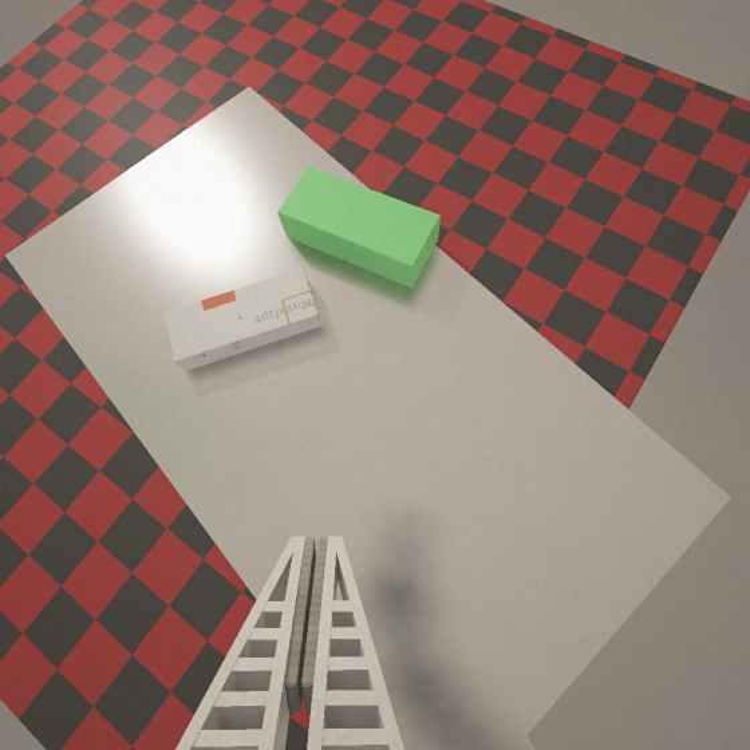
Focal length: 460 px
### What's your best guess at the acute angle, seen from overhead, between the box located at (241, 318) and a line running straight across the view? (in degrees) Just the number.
19

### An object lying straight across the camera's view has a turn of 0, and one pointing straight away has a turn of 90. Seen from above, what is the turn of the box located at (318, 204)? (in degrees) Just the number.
27

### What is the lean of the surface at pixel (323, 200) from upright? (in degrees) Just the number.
90

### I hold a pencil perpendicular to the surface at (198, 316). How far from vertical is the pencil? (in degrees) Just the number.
0

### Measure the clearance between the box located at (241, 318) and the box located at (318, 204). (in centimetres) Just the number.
3.2

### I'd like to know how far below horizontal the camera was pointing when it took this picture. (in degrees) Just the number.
71

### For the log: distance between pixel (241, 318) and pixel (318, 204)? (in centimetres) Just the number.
12.0

